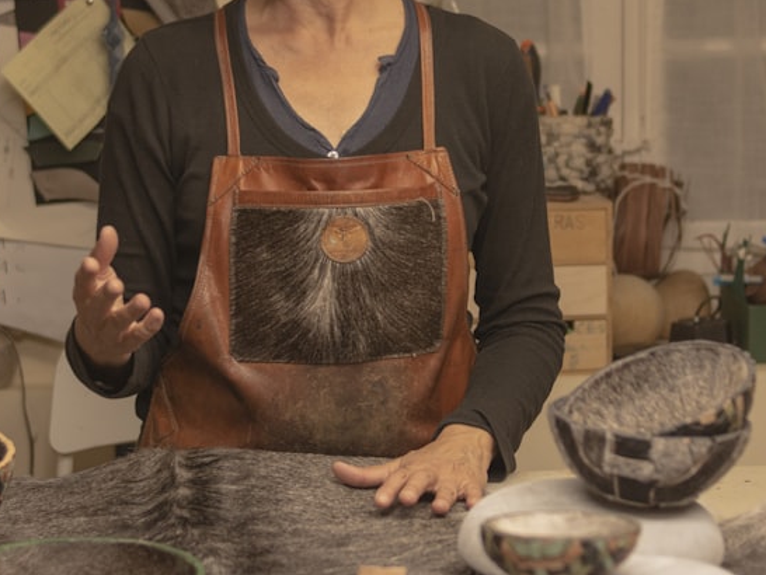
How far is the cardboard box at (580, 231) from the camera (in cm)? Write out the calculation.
Opposite edges: (580, 196), (580, 265)
Actual size ≈ 14.3 cm
Apparent size = 265 − 196 = 69 px
Focal length ≈ 1600 px
Depth = focal length × actual size ÷ apparent size = 1600 × 14.3 ÷ 69 = 331.6 cm
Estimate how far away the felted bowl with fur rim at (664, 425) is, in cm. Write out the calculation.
Opposite edges: (548, 424), (751, 424)
Actual size ≈ 15.2 cm
Apparent size = 751 − 548 = 203 px
Depth = focal length × actual size ÷ apparent size = 1600 × 15.2 ÷ 203 = 119.8 cm
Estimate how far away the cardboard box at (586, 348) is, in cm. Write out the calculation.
Opposite edges: (586, 317), (586, 372)
Actual size ≈ 11.3 cm
Apparent size = 372 − 317 = 55 px
Depth = focal length × actual size ÷ apparent size = 1600 × 11.3 ÷ 55 = 328.7 cm
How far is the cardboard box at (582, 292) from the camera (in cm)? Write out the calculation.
Opposite edges: (554, 276), (611, 276)
Actual size ≈ 11.7 cm
Apparent size = 611 − 554 = 57 px
Depth = focal length × actual size ÷ apparent size = 1600 × 11.7 ÷ 57 = 328.4 cm
